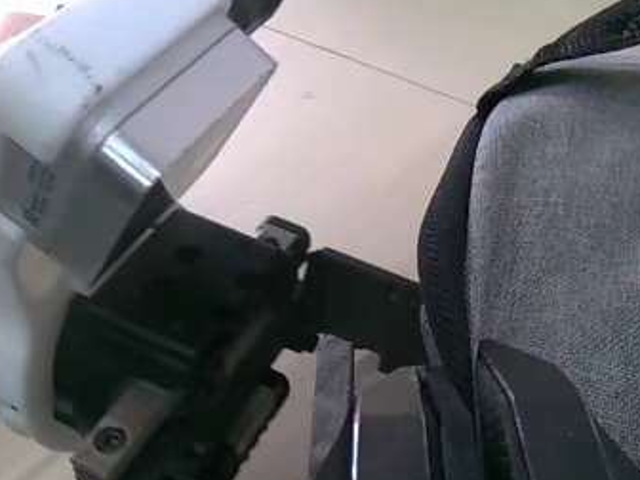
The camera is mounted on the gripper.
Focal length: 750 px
does point (313, 86) exceed 75 centimeters in distance from the camera
[1] Yes
[2] No
2
ok so point (63, 261) and point (109, 157), which one is further away from the camera in this shot
[1] point (63, 261)
[2] point (109, 157)
1
How far does the camera sit from point (509, 372)?
[1] 16.5 centimeters
[2] 8.1 centimeters
[3] 5.7 centimeters
[4] 11.6 centimeters
2
Is point (421, 69) further away from the camera than point (128, 63)?
[1] No
[2] Yes
2
Depth estimate for point (200, 263), please.
[1] 17.5 centimeters
[2] 25.3 centimeters
1
